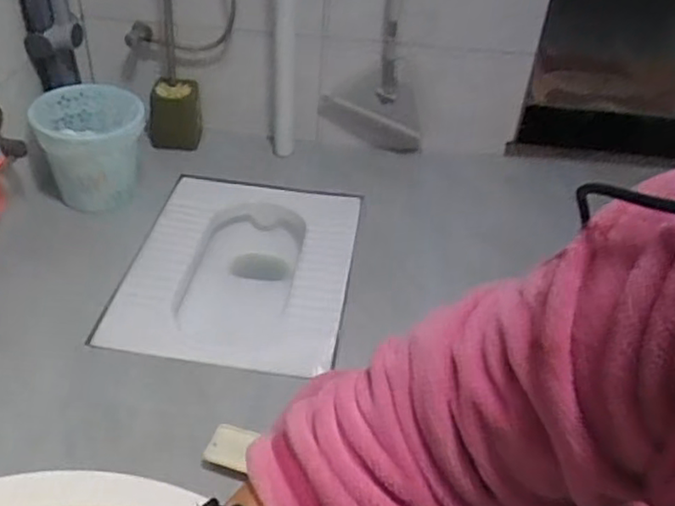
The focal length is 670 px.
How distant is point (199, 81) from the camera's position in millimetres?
1635

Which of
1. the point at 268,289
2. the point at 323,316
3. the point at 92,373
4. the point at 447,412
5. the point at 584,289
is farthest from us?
the point at 268,289

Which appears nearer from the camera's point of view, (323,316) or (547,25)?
(323,316)

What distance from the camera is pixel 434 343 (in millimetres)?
366

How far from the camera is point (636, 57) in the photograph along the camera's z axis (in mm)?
1863

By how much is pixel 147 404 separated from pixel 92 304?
1.198ft

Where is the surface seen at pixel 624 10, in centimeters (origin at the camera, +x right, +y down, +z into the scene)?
(72.5, -61.5, 175.8)

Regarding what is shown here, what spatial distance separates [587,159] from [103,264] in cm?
119.4

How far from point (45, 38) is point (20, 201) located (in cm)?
34.7

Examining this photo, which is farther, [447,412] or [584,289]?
[447,412]

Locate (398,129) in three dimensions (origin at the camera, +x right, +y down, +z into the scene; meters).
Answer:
(0.147, -0.299, 1.647)

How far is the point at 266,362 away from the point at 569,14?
1.147 metres

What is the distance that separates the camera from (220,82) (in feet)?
5.399

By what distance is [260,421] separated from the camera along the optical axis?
3.537ft

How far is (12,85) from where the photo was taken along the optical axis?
1.329 meters

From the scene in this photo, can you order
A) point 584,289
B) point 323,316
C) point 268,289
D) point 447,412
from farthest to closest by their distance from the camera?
point 268,289, point 323,316, point 447,412, point 584,289

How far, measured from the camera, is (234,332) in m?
1.260

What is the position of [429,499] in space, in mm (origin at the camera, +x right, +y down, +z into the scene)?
(49, 131, 363)

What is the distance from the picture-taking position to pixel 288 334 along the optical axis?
126.2cm

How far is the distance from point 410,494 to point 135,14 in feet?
4.878

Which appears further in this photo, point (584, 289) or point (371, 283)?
point (371, 283)

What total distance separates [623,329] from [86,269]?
1294mm

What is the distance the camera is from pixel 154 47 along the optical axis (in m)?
1.573
